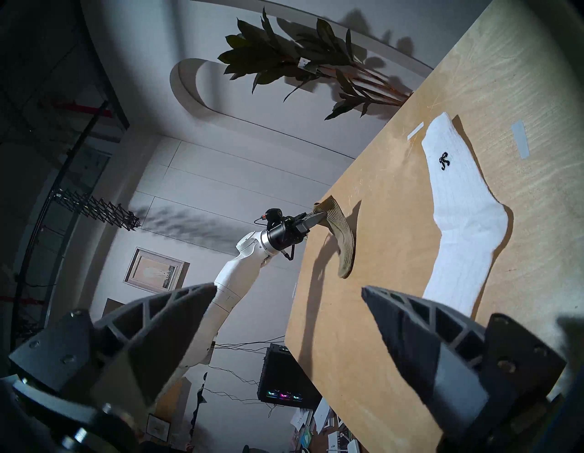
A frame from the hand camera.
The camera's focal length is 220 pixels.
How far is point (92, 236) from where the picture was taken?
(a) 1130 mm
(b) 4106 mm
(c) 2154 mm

c

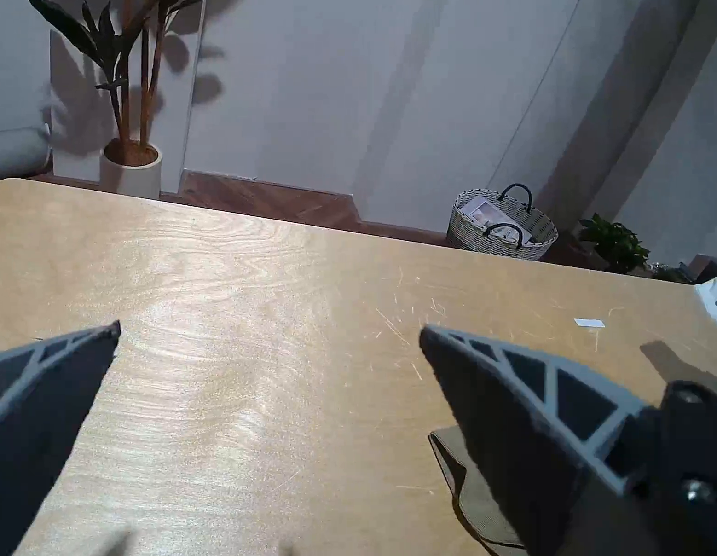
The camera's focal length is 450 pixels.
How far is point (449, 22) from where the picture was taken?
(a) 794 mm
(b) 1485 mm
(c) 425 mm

b

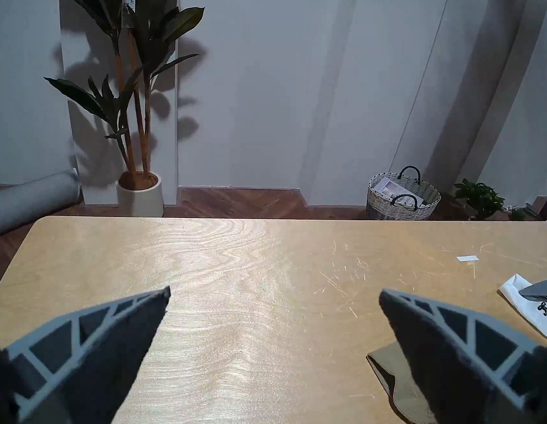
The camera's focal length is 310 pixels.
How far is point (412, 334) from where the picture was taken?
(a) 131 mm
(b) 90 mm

b

